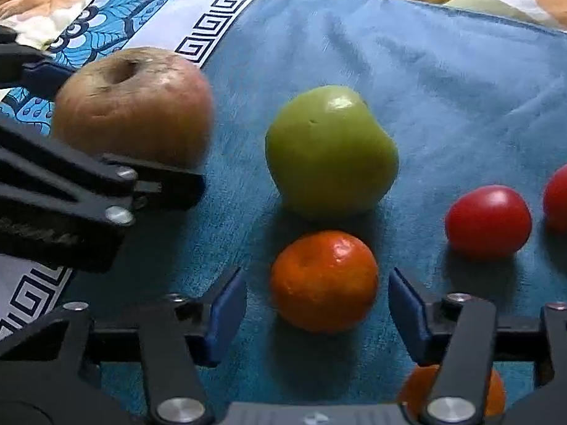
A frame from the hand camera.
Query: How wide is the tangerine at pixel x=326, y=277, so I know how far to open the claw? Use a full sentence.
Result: The span of the tangerine at pixel x=326, y=277 from edge to edge is 3.8 centimetres.
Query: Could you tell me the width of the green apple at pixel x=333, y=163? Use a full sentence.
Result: The green apple at pixel x=333, y=163 measures 4.7 centimetres across.
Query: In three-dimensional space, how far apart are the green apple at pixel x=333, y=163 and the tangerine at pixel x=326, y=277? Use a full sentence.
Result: The tangerine at pixel x=326, y=277 lies at a distance from the green apple at pixel x=333, y=163 of about 4.2 centimetres.
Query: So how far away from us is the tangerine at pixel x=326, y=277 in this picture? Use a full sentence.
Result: Measured from the camera, the tangerine at pixel x=326, y=277 is 15.3 centimetres away.
